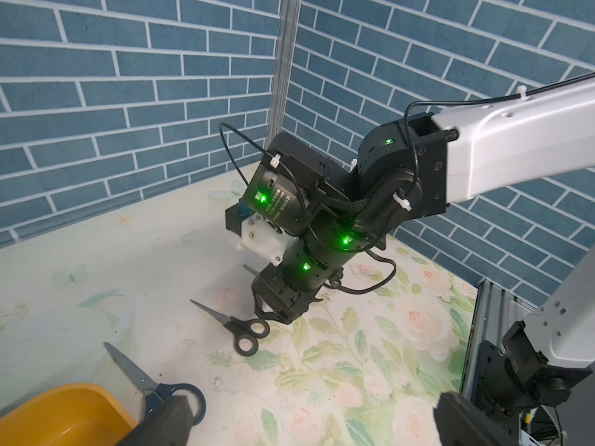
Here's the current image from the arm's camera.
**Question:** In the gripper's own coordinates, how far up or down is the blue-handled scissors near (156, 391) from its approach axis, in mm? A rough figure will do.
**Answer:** It's 208 millimeters down in the gripper's frame.

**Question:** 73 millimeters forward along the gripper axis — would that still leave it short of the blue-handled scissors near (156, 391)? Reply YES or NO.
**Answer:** YES.

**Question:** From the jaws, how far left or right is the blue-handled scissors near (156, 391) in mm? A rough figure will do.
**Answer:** 195 millimeters to the left, roughly.

